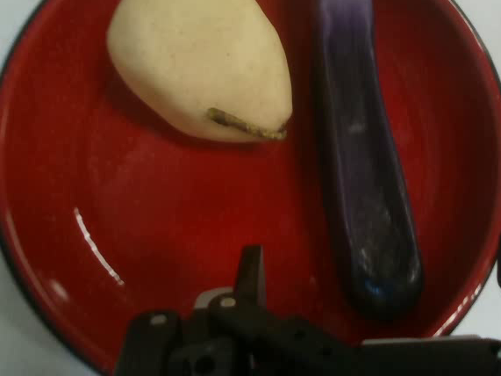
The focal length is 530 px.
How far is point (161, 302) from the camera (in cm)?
26.2
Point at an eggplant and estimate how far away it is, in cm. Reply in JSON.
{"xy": [364, 175], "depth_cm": 25.7}
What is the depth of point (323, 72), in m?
0.266
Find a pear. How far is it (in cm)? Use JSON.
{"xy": [203, 52], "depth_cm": 22.9}
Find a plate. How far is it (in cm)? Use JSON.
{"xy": [53, 219], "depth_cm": 25.0}
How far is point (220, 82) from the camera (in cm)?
23.0
